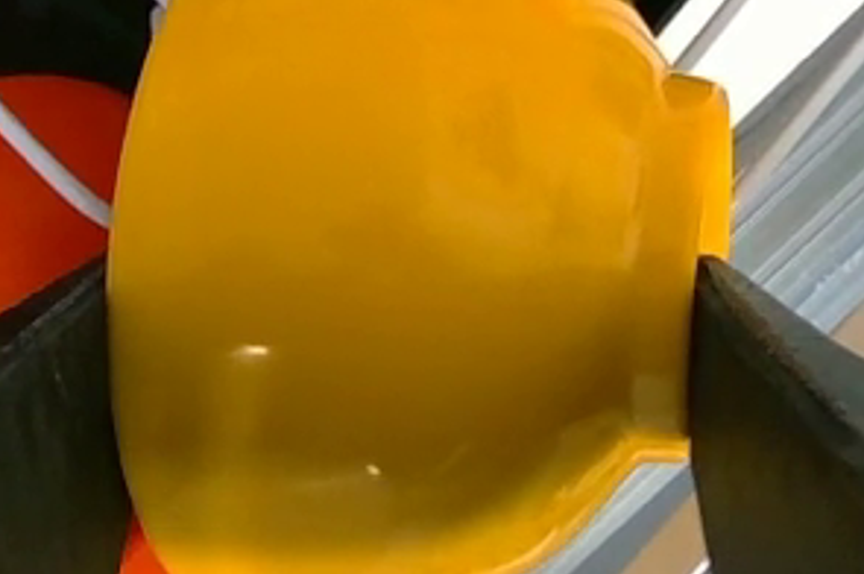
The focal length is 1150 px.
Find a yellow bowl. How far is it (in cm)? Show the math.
Pixel: (423, 200)
Endpoints: (119, 201), (687, 321)
Size in the image = sqrt((687 - 119)**2 + (321 - 201)**2) = 581 px
Actual size ~ 6.4 cm
Distance = focal length * actual size / size in the image = 1150 * 6.4 / 581 = 12.7 cm
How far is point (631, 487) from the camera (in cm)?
40.2
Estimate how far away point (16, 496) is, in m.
0.10
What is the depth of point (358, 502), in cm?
12.0
